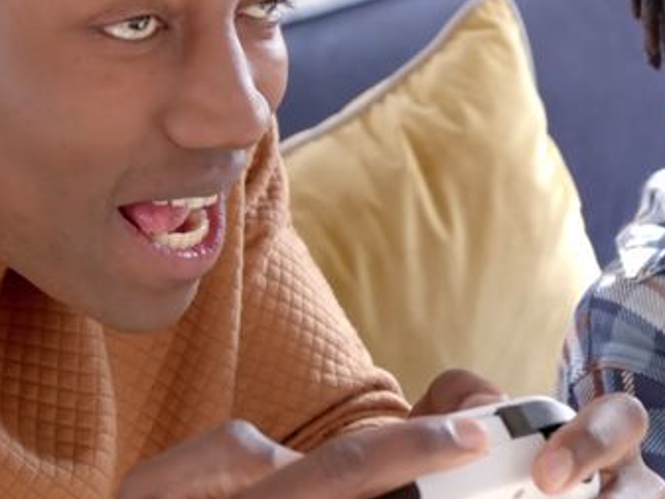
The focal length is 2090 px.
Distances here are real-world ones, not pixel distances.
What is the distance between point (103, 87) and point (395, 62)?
88cm

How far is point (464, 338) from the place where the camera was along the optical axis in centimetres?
167

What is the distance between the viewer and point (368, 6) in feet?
6.46

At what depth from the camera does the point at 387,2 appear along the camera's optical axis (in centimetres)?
198

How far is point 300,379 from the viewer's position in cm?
130

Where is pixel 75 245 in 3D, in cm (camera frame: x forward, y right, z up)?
(111, -13, 0)

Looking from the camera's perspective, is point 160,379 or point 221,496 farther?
point 160,379

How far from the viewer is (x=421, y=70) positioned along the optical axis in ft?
6.02

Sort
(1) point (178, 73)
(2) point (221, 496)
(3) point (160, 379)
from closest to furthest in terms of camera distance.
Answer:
(2) point (221, 496), (1) point (178, 73), (3) point (160, 379)

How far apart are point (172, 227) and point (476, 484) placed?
0.29 m

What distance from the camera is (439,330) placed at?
167cm

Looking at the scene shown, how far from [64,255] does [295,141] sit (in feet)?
2.16

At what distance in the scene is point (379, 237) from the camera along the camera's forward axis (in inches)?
66.4

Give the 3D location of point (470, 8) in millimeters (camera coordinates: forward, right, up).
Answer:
(1895, 125, 219)

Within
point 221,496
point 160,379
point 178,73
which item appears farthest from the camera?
point 160,379

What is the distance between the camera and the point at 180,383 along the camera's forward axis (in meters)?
1.30

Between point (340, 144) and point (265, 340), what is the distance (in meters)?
0.46

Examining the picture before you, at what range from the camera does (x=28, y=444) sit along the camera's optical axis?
1203 millimetres

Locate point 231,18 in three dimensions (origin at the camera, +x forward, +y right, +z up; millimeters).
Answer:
(1060, -50, 116)

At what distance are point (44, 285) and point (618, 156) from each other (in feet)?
3.34

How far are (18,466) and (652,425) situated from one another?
1.36ft

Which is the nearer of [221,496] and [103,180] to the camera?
[221,496]
